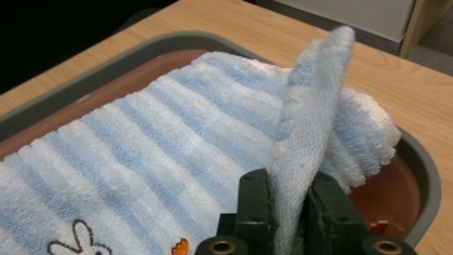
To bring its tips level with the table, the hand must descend 10.4 centimetres.
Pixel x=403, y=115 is 0.0 centimetres above the table.
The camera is 19.8 centimetres above the table.
